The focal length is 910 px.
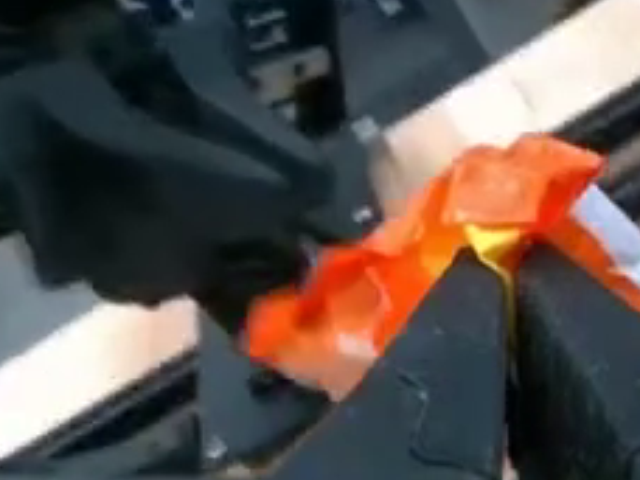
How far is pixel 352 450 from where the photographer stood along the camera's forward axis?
6.3cm

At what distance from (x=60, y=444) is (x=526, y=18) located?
167.1 cm

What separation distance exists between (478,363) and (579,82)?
0.48m

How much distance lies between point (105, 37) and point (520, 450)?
200 mm

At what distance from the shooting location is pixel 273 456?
44.3cm

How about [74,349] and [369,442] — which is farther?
[74,349]

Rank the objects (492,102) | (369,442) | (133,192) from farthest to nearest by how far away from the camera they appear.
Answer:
(492,102) > (133,192) > (369,442)

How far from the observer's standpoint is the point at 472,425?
66mm

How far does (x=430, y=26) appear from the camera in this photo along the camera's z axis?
1952 mm

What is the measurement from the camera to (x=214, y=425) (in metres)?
0.46

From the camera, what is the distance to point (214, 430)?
18.20 inches

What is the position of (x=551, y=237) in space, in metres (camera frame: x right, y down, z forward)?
(0.028, 0.000, 0.110)

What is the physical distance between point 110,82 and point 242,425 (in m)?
0.24

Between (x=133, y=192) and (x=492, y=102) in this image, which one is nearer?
(x=133, y=192)

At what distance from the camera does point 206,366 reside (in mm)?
489

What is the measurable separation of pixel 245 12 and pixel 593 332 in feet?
0.79

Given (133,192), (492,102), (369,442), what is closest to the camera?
(369,442)

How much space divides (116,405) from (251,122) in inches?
12.74

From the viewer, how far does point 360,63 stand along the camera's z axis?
2.05 meters

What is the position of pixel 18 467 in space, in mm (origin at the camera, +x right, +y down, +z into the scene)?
(-164, 123, 533)

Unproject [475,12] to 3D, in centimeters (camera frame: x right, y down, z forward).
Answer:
(37.1, -54.0, 210.4)

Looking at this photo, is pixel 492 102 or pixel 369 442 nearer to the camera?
pixel 369 442

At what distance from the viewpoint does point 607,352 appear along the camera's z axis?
0.245 ft
